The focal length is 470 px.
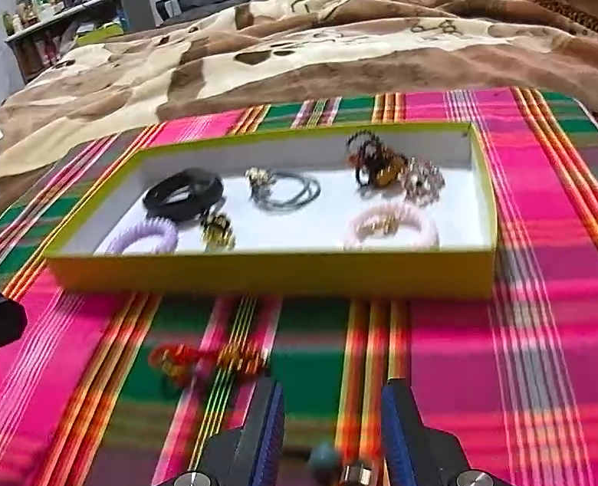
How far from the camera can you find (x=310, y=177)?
35.0 centimetres

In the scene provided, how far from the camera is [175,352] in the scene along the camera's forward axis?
22.4 cm

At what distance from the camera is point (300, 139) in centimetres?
36.3

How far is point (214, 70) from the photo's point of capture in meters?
0.88

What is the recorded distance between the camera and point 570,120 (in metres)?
0.37

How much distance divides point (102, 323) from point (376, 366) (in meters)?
0.17

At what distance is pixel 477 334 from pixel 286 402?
0.10m

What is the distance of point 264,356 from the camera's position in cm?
22.6

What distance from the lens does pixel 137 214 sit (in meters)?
0.37

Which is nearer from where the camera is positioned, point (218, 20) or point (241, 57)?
point (241, 57)

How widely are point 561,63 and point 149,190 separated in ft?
2.26

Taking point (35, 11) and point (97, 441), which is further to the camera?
point (35, 11)

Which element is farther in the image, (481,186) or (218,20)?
(218,20)

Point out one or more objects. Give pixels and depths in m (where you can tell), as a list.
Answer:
- red-orange beaded bracelet [208, 359]
- yellow-green tray [271, 276]: 0.248 m

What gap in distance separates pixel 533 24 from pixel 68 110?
1014 mm

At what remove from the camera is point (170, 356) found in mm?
221

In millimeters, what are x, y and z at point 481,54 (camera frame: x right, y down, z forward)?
(308, -331, 724)

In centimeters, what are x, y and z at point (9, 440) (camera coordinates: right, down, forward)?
(-16.0, 10.4, 20.6)
